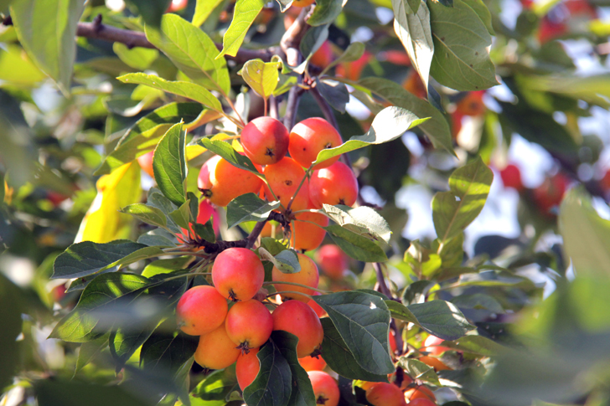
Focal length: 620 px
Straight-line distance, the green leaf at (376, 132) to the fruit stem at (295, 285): 3.4 inches.
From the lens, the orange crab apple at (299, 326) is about 11.4 inches away.
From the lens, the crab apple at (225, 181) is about 13.0 inches away.
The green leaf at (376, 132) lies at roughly 11.4 inches from the camera.
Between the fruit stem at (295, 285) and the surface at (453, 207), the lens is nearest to the fruit stem at (295, 285).
